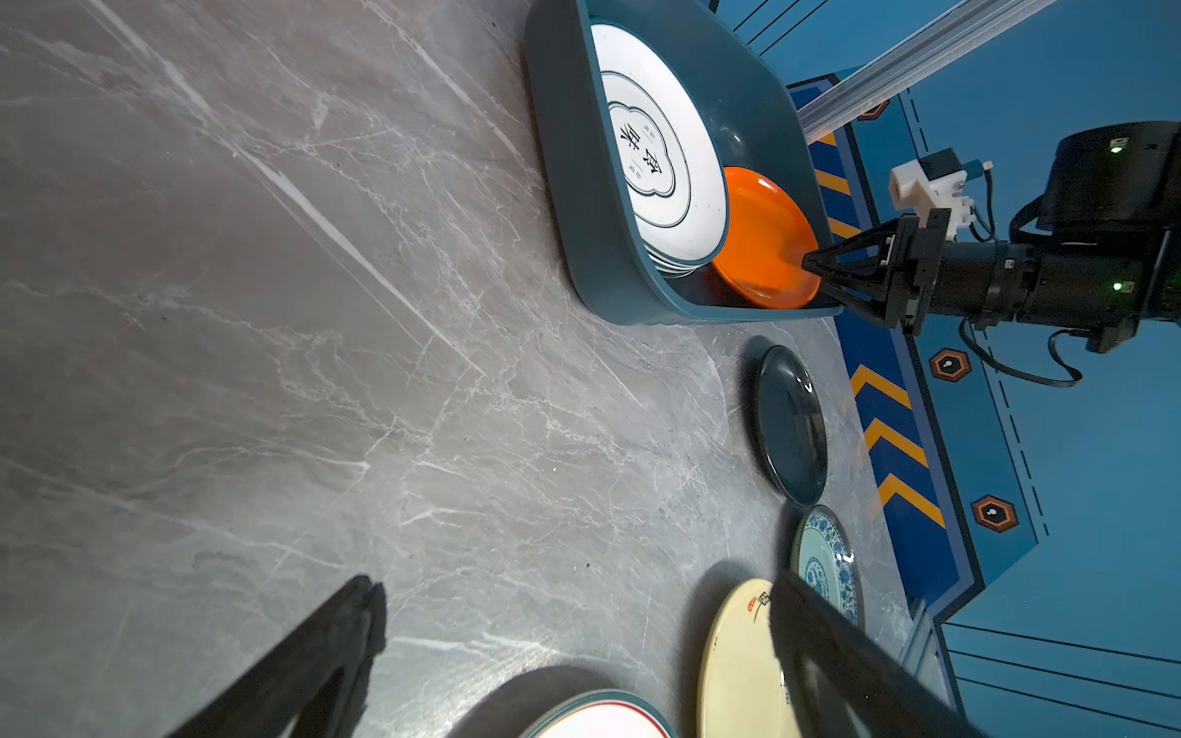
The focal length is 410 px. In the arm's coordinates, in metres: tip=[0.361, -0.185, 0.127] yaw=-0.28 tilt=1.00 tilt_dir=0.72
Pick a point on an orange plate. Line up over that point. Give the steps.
Orange plate: at (769, 242)
Going straight down, the gripper lands at: (400, 560)
Offset right in the image ≈ 0.328 m
Offset up in the image ≈ 0.265 m
Image right, in the arm's axes = (cos(yaw), sin(yaw)) = (cos(-0.28), sin(-0.28)) = (0.961, -0.276)
Image up, in the arm's axes = (-sin(yaw), cos(yaw)) = (0.276, 0.961)
Move = offset right × image right + offset up × image up = 0.328 × (0.961, -0.276) + 0.265 × (0.276, 0.961) = (0.388, 0.164) m
New position = tip + move = (0.361, -0.185) + (0.388, 0.164) = (0.749, -0.021) m
Distance to move = √(0.388² + 0.164²) = 0.421 m
Already lined up (within 0.02 m)? 0.421 ≥ 0.02, so no
